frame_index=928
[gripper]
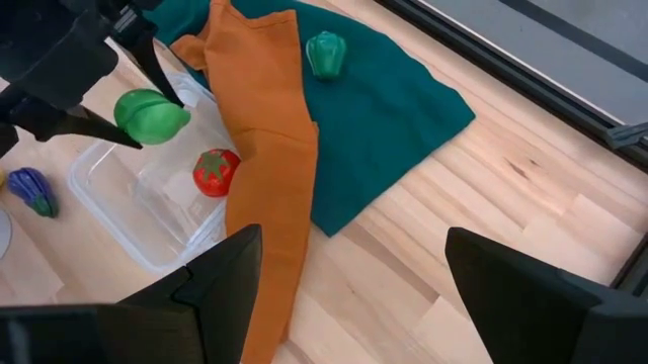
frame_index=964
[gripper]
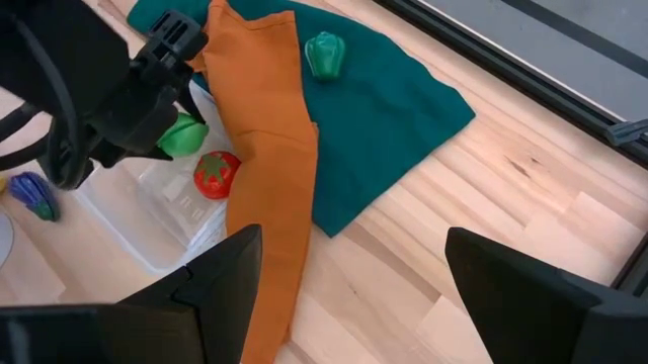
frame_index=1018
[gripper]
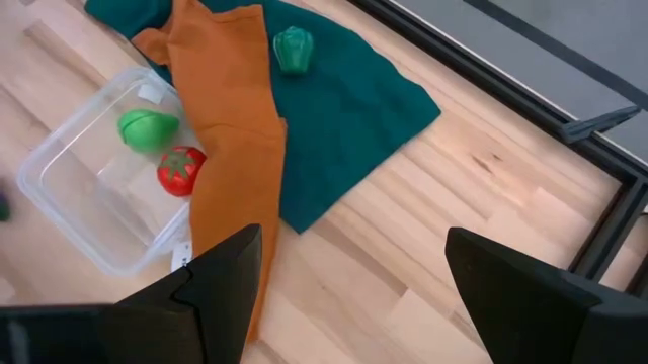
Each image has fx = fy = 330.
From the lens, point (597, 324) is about 2.3 inches away.
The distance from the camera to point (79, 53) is 17.3 inches.
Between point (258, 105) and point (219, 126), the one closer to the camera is point (219, 126).
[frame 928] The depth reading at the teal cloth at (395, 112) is 15.6 inches.
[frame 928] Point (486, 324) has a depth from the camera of 3.4 inches.
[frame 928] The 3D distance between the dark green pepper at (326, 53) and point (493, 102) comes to 8.3 inches.
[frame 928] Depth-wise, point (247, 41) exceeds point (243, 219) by 4.5 inches.
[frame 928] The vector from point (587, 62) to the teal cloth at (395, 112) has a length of 54.2 inches.
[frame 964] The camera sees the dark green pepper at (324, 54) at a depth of 15.3 inches.
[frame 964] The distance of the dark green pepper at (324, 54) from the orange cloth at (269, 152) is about 6.1 inches.
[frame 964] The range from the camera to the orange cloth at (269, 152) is 12.2 inches.
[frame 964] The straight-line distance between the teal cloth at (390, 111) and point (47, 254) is 17.7 inches.
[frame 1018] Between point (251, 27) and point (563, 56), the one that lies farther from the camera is point (563, 56).
